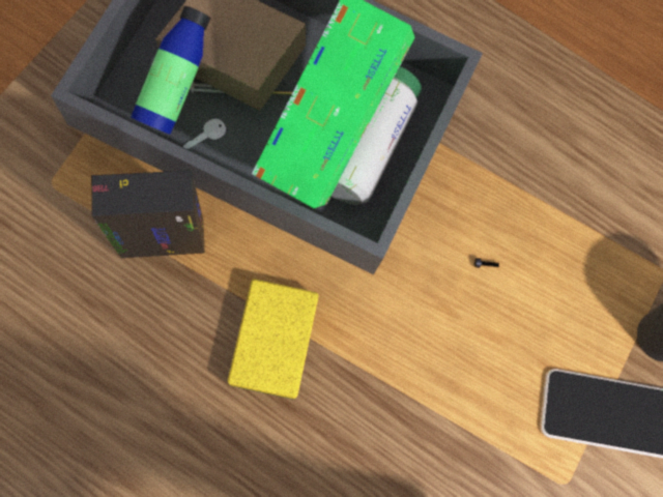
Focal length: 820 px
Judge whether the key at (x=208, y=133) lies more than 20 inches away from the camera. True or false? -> True.
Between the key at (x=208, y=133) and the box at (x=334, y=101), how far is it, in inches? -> The direct distance between the box at (x=334, y=101) and the key at (x=208, y=133) works out to 7.9 inches.
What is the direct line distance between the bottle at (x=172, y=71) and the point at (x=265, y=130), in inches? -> The actual distance between the bottle at (x=172, y=71) and the point at (x=265, y=130) is close to 5.2 inches.
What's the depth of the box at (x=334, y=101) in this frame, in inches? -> From the viewpoint of this photo, the box at (x=334, y=101) is 30.6 inches away.
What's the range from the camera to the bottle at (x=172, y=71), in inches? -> The z-distance from the camera to the bottle at (x=172, y=71) is 33.2 inches.
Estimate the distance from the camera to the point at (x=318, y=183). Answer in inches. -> Seen from the camera, the point at (x=318, y=183) lies at a depth of 31.0 inches.
